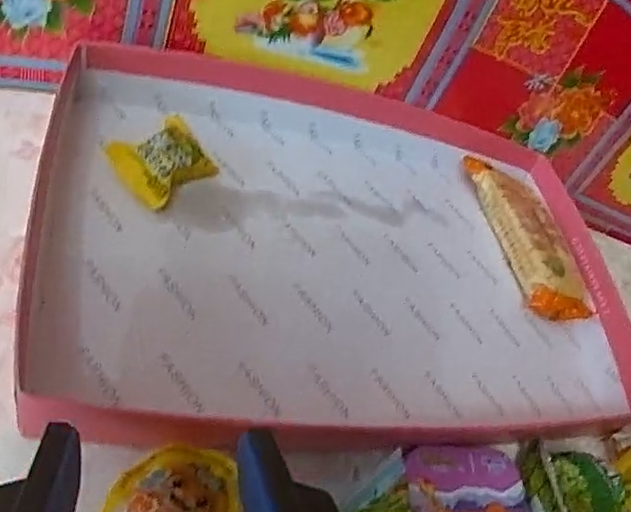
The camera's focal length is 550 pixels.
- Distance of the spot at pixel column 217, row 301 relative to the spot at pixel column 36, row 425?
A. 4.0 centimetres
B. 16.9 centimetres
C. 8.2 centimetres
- C. 8.2 centimetres
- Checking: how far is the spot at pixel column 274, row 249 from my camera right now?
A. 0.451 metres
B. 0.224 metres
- B. 0.224 metres
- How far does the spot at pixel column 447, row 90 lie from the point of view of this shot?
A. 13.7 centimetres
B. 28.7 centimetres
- B. 28.7 centimetres
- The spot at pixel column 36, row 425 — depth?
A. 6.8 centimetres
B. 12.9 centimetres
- B. 12.9 centimetres
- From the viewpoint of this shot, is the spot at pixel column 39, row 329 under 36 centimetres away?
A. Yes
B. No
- A. Yes
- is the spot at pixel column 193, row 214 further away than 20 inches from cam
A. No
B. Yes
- A. No
